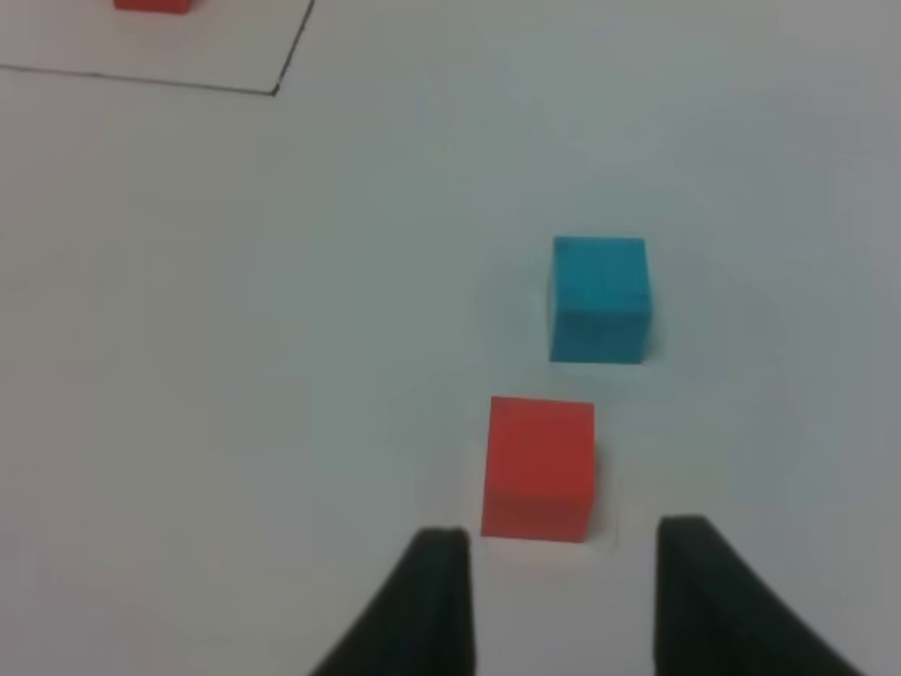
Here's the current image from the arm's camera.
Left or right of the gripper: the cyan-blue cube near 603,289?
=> Easy: right.
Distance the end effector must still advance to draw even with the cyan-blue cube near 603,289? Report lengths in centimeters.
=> Approx. 28.6 cm.
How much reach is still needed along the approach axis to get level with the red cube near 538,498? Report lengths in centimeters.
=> About 20.7 cm.
